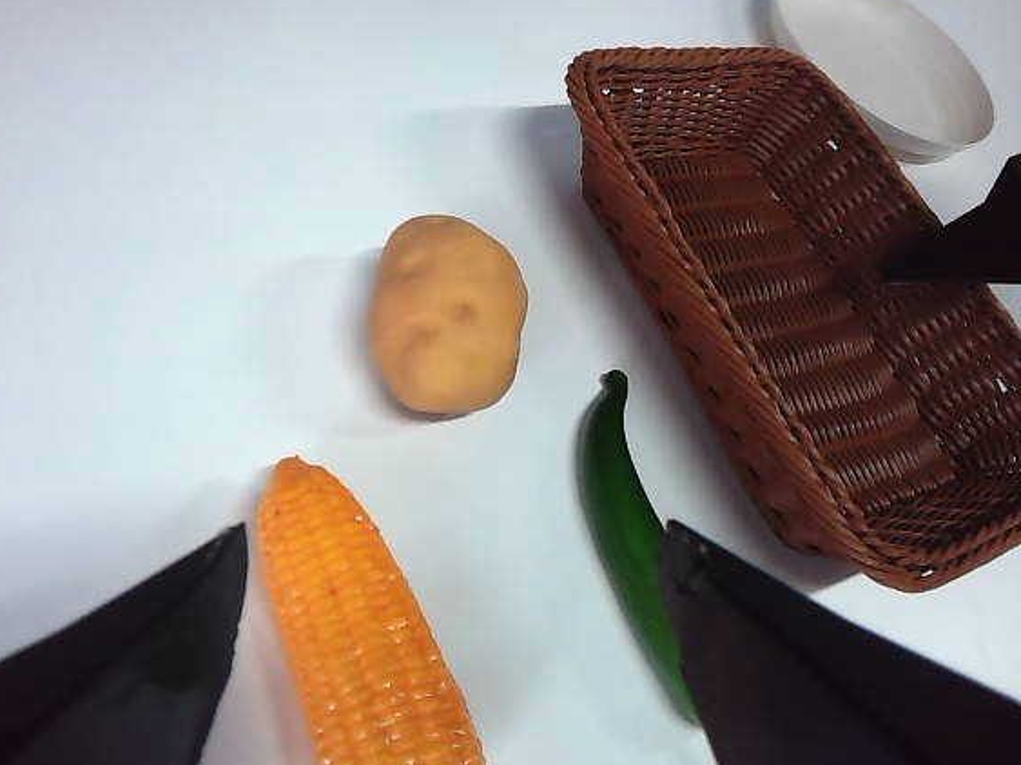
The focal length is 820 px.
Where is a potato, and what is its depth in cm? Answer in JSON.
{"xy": [445, 312], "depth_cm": 30.7}
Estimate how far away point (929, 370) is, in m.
0.426
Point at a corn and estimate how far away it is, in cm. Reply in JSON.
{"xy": [370, 646], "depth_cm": 24.1}
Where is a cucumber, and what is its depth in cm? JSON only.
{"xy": [632, 537], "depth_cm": 33.0}
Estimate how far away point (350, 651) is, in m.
0.240
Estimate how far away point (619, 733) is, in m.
0.309
